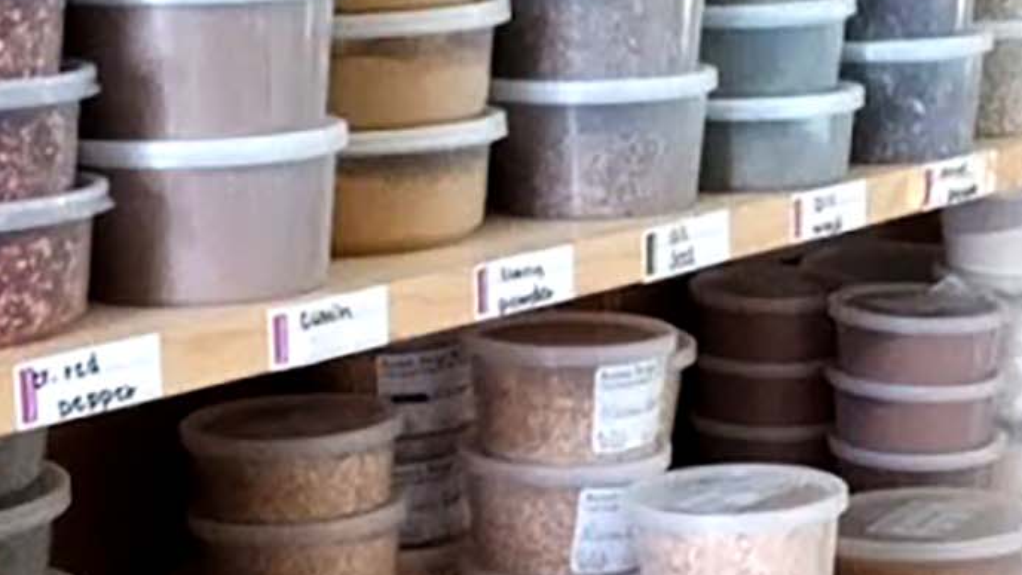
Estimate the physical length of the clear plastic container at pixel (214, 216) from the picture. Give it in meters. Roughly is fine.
I'd say 0.10 m.

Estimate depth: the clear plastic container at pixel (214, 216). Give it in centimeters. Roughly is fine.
It's about 162 cm away.

